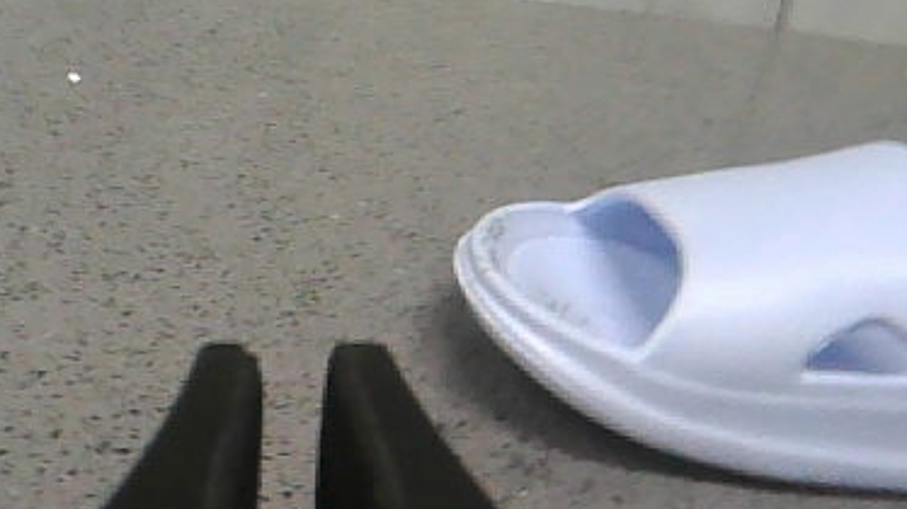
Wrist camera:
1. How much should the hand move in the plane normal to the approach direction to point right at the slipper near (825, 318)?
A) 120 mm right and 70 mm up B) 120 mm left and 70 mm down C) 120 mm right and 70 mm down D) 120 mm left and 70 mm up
C)
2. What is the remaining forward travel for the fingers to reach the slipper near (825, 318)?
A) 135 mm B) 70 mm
A)
